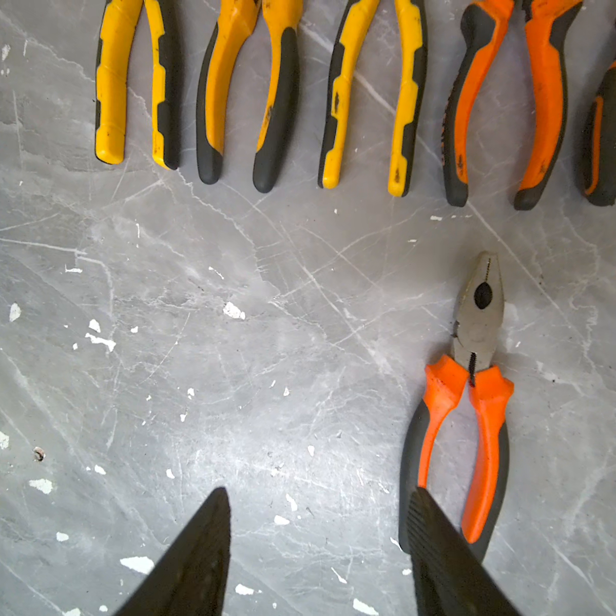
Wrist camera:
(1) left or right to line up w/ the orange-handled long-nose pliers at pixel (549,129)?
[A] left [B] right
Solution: [B] right
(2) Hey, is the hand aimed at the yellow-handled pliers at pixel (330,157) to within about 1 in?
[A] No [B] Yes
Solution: [A] No
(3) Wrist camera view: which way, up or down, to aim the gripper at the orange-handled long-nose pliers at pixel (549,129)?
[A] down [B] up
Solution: [B] up
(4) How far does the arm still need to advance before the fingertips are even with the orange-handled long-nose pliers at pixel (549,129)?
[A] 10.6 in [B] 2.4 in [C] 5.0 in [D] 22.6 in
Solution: [C] 5.0 in
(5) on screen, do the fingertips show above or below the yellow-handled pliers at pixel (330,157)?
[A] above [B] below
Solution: [B] below
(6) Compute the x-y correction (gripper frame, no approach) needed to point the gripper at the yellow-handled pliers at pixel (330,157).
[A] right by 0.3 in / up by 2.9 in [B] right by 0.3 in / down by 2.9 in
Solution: [A] right by 0.3 in / up by 2.9 in
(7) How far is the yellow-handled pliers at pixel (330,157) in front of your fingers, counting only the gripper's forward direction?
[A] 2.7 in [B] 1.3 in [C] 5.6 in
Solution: [C] 5.6 in
